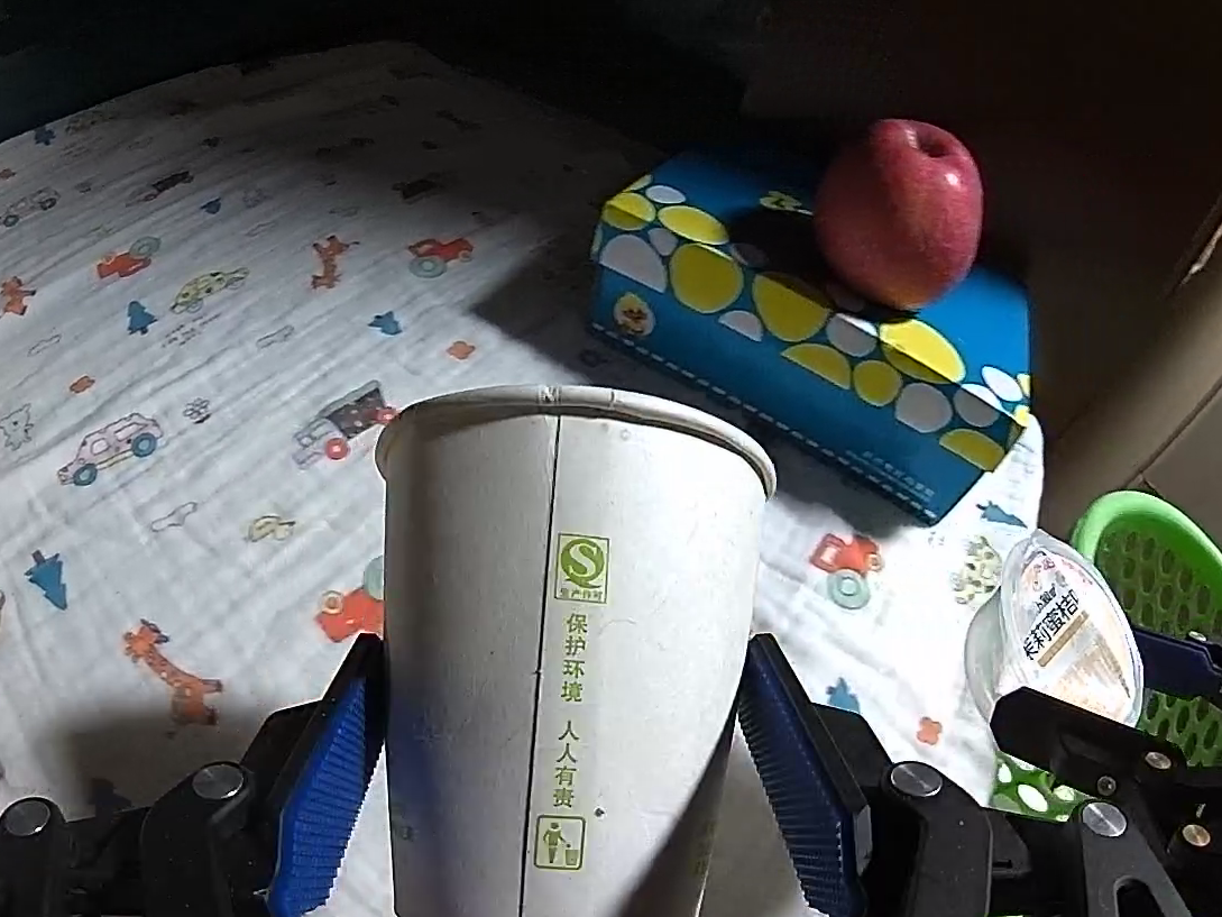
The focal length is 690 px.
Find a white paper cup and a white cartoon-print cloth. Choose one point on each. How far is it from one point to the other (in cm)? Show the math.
White paper cup: pixel (571, 538), depth: about 9.6 cm
White cartoon-print cloth: pixel (110, 548), depth: about 24.2 cm
Offset in the image plane: about 19.0 cm
Depth offset = 24.2 - 9.6 = 14.6 cm
Distance = sqrt(offset in the image plane^2 + depth offset^2) = sqrt(19.0^2 + 14.6^2) = 24.0 cm
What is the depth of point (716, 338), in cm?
32.7
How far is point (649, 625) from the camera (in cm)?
9.6
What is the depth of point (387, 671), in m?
0.107
